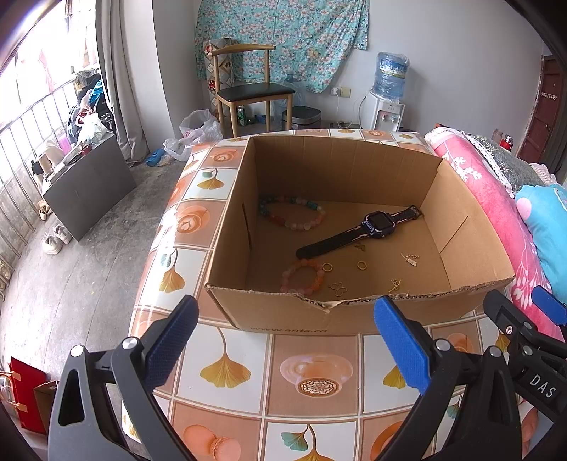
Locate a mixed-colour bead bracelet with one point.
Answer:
(292,212)

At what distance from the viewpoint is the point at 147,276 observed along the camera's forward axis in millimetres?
258

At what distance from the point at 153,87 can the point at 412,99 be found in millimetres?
2010

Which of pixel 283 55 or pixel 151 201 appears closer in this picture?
pixel 151 201

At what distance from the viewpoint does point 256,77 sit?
138.3 cm

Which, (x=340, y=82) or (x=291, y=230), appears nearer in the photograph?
(x=291, y=230)

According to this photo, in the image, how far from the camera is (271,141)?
0.269 meters

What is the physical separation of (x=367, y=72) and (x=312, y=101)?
1.782ft

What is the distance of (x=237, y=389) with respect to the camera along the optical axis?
6.94 inches

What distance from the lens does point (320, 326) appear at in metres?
0.183

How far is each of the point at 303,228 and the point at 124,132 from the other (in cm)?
159.4

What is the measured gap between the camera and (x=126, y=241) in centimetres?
86.9

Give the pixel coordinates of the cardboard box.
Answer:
[354, 170]

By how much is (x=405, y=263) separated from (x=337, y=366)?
16.7cm

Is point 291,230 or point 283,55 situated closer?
point 291,230

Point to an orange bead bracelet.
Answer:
(302,276)

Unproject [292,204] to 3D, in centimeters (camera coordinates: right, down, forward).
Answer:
(1.4, -5.3, 33.3)

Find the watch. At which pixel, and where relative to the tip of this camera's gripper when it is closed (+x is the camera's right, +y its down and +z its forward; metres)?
(359, 230), offset (0.107, -0.047, 0.163)

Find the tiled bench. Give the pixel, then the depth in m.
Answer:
(318, 376), 0.186 m

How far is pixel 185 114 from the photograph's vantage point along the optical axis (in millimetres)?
1312

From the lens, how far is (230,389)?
17.5 cm

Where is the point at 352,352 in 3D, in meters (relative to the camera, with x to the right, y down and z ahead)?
(0.073, 0.120, 0.201)
